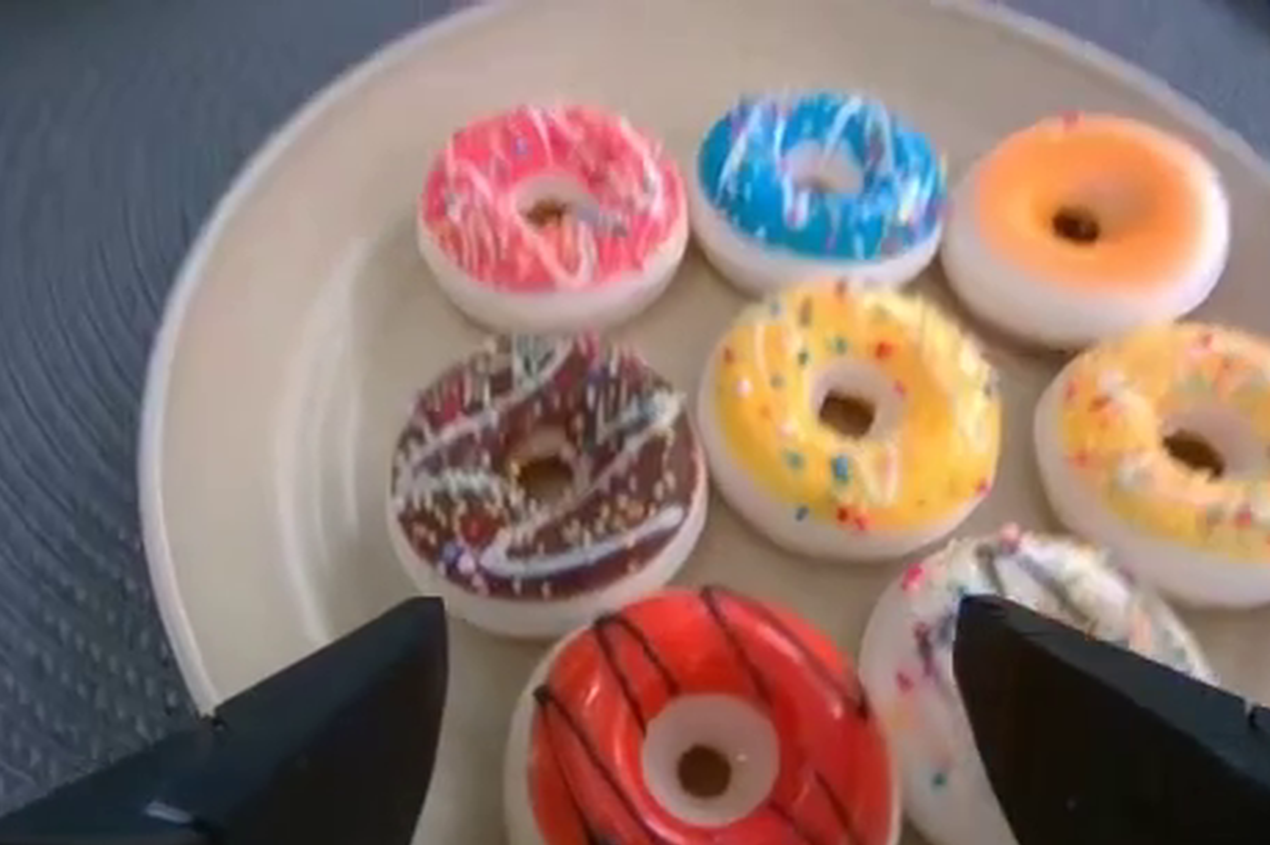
[request] Turn this picture upside down. Is the yellow donut at pixel 854,492 then on the right or left of the pink donut at pixel 553,191?
[reply] Left
[request] If only the left half of the picture were kept, would the yellow donut at pixel 854,492 be cropped out?
[reply] Yes
[request] Looking from the bottom of the picture upward, is the yellow donut at pixel 854,492 seen later than the pink donut at pixel 553,191?
[reply] No
